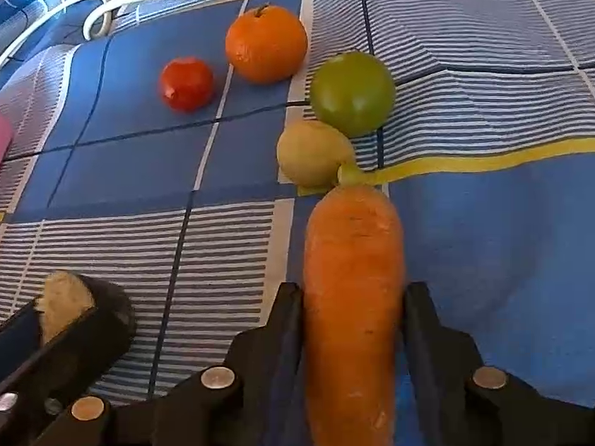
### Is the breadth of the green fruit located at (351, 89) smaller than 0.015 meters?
no

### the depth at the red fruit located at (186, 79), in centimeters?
20 centimeters

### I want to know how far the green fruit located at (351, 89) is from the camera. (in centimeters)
16 centimeters

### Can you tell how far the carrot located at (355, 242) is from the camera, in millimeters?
115 millimeters

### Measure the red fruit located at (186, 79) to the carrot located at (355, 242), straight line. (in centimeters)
13 centimeters

